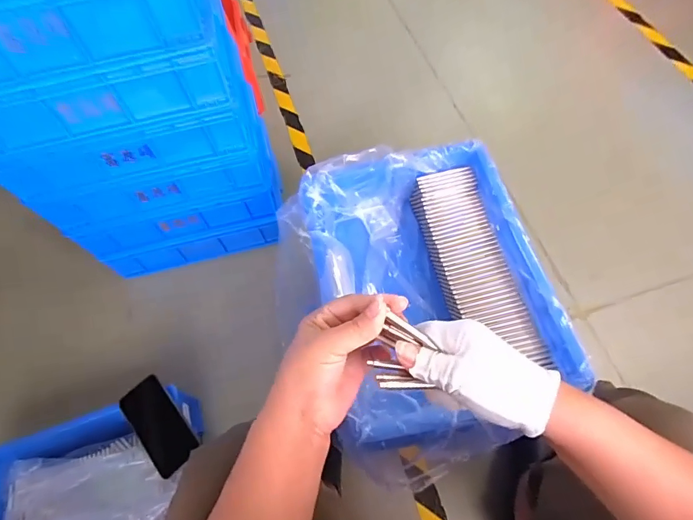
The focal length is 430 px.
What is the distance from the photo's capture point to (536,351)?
0.591 meters

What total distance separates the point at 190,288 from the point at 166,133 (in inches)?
15.12

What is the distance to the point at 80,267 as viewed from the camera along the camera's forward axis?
5.167 feet

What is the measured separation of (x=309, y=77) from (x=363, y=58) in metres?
0.151

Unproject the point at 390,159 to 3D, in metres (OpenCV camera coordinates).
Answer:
(0.066, -0.152, 0.646)

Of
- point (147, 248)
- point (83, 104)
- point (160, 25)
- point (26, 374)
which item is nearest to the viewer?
point (160, 25)

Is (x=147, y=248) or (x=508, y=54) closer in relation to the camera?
(x=147, y=248)

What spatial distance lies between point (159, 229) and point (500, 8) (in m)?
1.485

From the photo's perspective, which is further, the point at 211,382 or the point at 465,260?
the point at 211,382

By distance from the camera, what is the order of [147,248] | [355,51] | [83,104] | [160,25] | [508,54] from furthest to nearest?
[508,54]
[355,51]
[147,248]
[83,104]
[160,25]

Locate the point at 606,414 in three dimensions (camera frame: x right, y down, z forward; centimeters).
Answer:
(17.8, 10.6, 29.8)

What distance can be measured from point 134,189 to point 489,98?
4.871 feet

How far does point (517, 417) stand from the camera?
0.986ft

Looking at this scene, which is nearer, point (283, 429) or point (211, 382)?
point (283, 429)

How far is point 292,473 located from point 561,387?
20.5 cm

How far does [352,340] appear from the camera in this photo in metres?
0.330

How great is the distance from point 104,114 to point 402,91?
732mm

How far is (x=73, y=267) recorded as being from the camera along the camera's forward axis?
1.556m

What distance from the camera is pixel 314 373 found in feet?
1.056

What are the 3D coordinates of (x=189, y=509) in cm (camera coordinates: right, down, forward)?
(-13.2, 20.9, 35.6)

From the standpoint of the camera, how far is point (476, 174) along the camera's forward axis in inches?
27.46

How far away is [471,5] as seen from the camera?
1.688 meters

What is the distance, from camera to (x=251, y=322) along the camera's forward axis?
1007 millimetres
